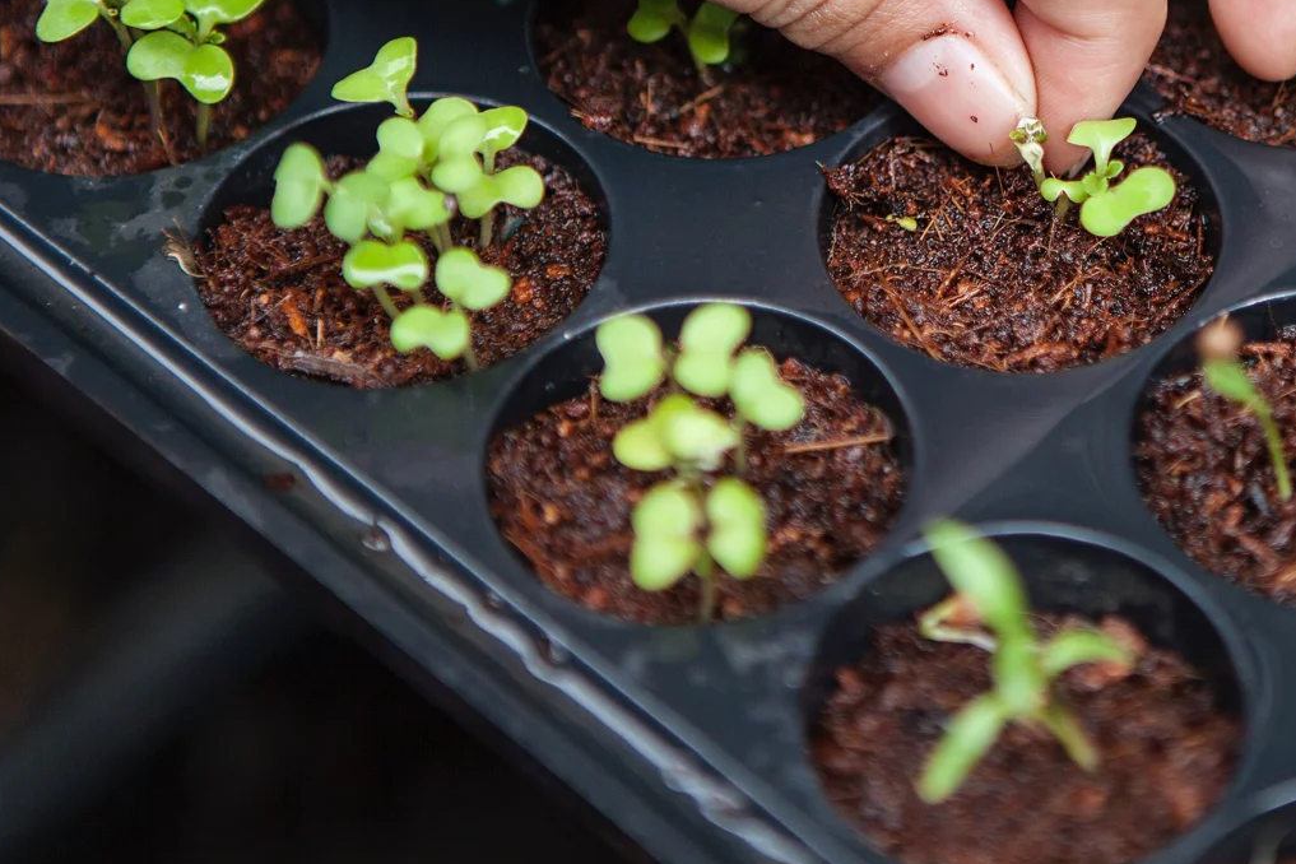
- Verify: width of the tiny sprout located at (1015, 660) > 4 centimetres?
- Nope
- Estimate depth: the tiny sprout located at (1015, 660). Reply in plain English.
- 30.6 centimetres from the camera.
